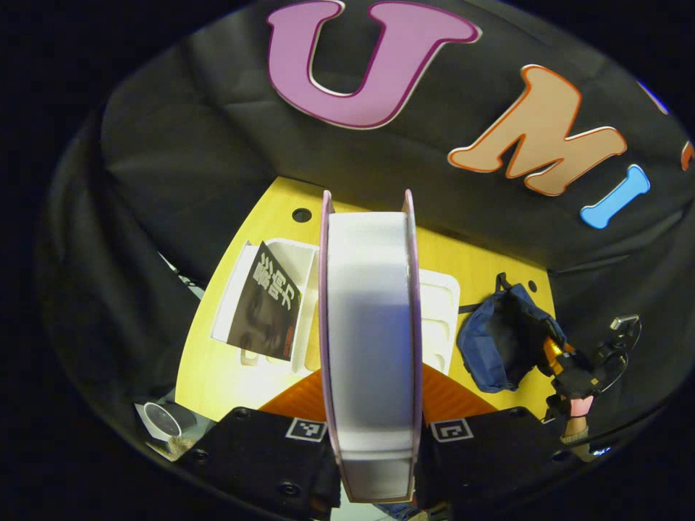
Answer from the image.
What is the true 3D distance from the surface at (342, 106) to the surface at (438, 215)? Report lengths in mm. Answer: Around 427 millimeters.
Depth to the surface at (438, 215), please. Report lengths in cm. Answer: 59.4 centimeters from the camera.
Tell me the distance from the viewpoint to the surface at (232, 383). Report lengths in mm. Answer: The depth is 393 millimeters.
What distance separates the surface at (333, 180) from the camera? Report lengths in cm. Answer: It's roughly 57.1 centimeters from the lens.
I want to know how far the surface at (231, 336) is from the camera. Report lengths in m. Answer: The camera is 0.239 meters from the surface at (231, 336).
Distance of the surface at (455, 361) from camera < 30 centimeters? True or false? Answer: false
